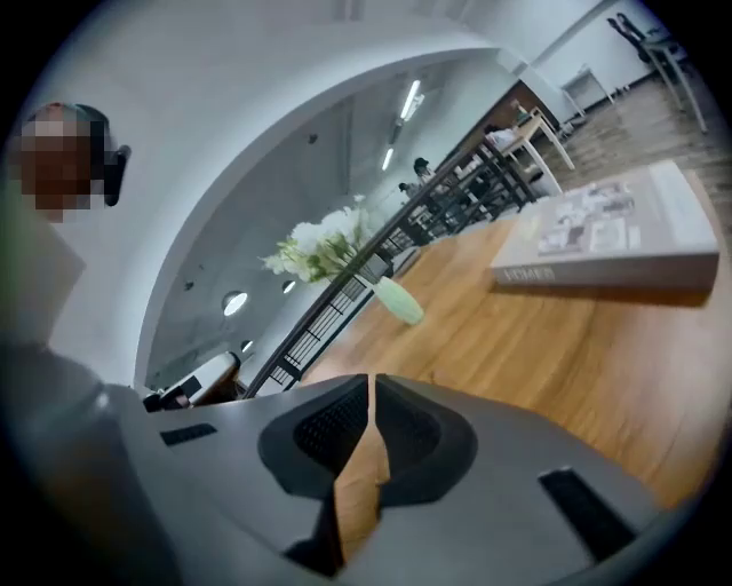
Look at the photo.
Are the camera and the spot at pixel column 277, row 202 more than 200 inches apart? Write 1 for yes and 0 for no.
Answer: 0
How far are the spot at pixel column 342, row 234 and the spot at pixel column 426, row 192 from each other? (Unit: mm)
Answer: The distance from the spot at pixel column 342, row 234 to the spot at pixel column 426, row 192 is 1091 millimeters.
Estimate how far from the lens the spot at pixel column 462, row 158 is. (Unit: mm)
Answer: In this image, the depth of the spot at pixel column 462, row 158 is roughly 1061 millimeters.
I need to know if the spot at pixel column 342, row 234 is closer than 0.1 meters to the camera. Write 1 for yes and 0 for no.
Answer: 0
